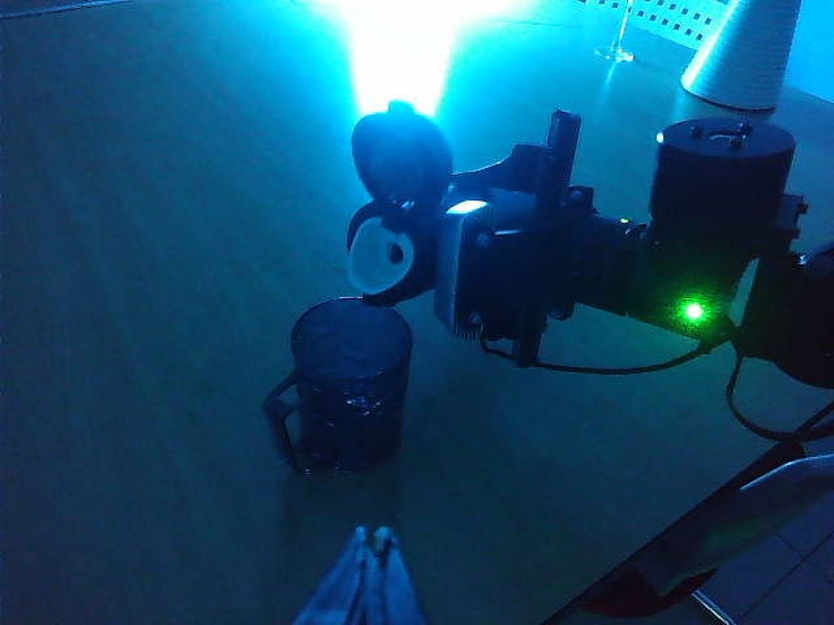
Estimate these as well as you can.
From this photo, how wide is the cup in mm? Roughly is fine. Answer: The cup: about 79 mm.
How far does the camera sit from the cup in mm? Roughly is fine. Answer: I'd estimate 365 mm.
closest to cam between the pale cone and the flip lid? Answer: The flip lid, I think.
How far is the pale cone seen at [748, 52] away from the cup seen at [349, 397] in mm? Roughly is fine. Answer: Roughly 968 mm.
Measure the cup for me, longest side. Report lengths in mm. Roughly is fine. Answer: 121 mm or so.
